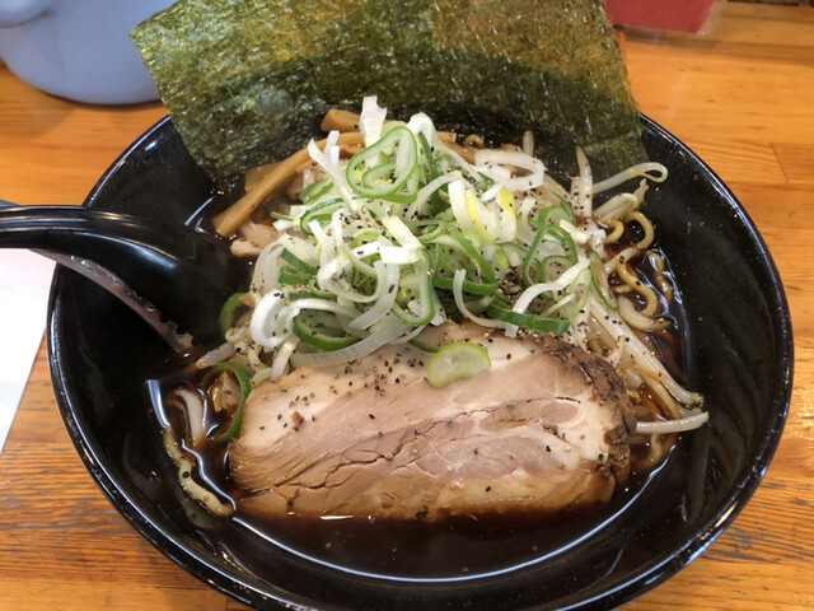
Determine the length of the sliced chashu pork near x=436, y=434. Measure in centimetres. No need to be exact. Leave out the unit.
12
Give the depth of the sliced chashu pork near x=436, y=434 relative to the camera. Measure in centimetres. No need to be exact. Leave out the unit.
27
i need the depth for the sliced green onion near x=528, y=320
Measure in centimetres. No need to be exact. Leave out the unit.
28
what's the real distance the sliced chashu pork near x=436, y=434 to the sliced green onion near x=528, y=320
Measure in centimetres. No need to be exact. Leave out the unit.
4
